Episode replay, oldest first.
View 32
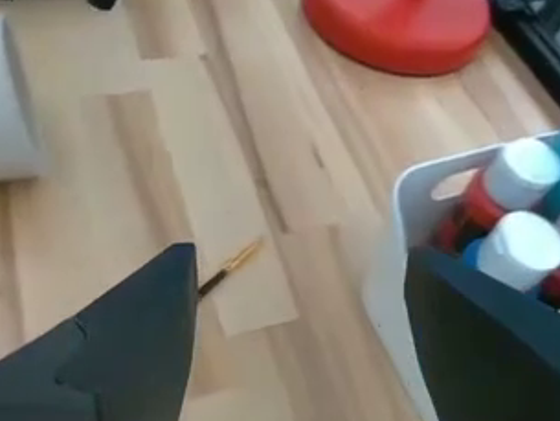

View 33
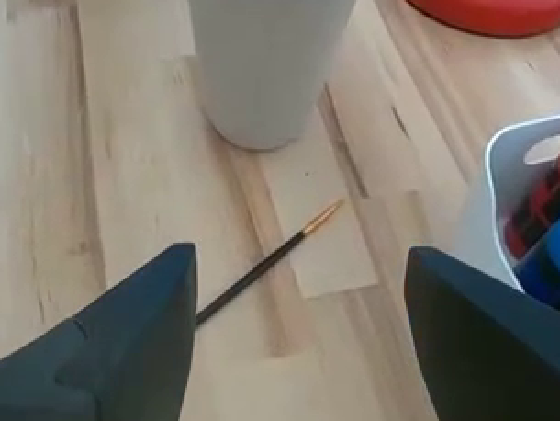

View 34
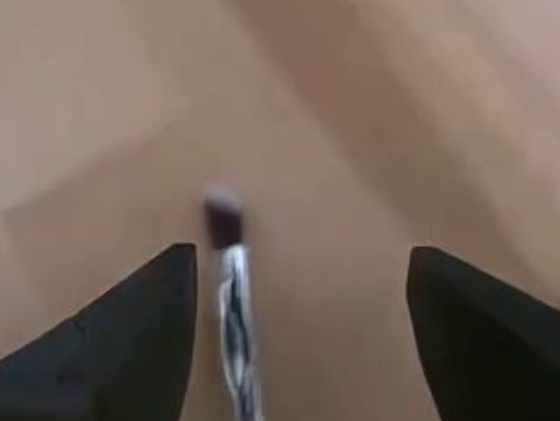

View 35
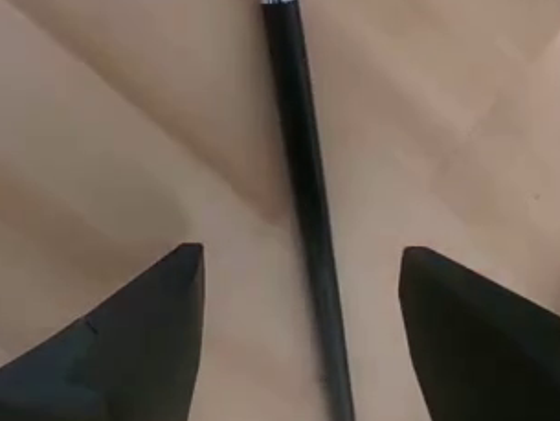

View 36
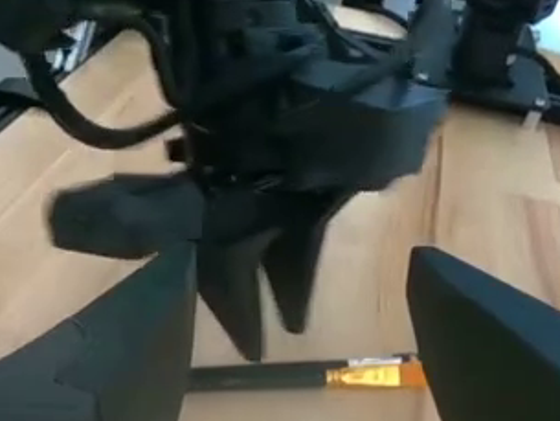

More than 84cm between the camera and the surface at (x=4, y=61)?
yes
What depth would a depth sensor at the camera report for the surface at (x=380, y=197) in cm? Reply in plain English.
The photo places the surface at (x=380, y=197) at a depth of 44.5cm.
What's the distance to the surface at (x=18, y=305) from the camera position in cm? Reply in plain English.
The distance between the lens and the surface at (x=18, y=305) is 32.6cm.
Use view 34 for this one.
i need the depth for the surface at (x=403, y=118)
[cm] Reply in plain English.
Seen from the camera, the surface at (x=403, y=118) lies at a depth of 13.4cm.
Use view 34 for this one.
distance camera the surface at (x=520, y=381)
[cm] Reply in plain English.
The depth of the surface at (x=520, y=381) is 7.1cm.
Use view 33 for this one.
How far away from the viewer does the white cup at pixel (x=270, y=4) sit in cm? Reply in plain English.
The range from the camera to the white cup at pixel (x=270, y=4) is 23.9cm.
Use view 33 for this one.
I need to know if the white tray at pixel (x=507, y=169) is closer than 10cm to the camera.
no
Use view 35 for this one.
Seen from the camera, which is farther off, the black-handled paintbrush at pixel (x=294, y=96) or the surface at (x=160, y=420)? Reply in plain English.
Between the black-handled paintbrush at pixel (x=294, y=96) and the surface at (x=160, y=420), the object deeper in the scene is the black-handled paintbrush at pixel (x=294, y=96).
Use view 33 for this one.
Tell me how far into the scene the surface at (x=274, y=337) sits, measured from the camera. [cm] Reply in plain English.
Measured from the camera, the surface at (x=274, y=337) is 28.5cm away.
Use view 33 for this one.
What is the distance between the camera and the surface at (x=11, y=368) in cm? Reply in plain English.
The estimated depth of the surface at (x=11, y=368) from the camera is 6.3cm.
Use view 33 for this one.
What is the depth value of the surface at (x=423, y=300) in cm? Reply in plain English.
Looking through the camera, the surface at (x=423, y=300) is about 9.8cm away.
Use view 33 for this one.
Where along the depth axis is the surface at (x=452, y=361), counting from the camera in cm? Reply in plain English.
In camera coordinates, the surface at (x=452, y=361) has a depth of 8.9cm.
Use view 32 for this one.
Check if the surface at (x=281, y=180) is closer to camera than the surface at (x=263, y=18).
yes
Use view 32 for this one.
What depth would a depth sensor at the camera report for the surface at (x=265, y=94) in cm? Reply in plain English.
The depth at the surface at (x=265, y=94) is 40.2cm.
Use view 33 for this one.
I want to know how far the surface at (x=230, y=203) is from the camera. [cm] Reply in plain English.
The surface at (x=230, y=203) sits 32.2cm from the camera.
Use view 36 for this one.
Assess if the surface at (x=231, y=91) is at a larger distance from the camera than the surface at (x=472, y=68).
no
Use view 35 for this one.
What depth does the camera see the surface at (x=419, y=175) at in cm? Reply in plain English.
From where the picture was taken, the surface at (x=419, y=175) is about 12.3cm away.
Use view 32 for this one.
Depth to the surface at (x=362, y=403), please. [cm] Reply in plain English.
The depth at the surface at (x=362, y=403) is 29.2cm.
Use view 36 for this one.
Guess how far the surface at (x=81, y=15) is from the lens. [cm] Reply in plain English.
The estimated depth of the surface at (x=81, y=15) from the camera is 18.2cm.
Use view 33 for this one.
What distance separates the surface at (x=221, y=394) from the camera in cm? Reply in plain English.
Along the camera's viewing axis, the surface at (x=221, y=394) is 26.8cm out.
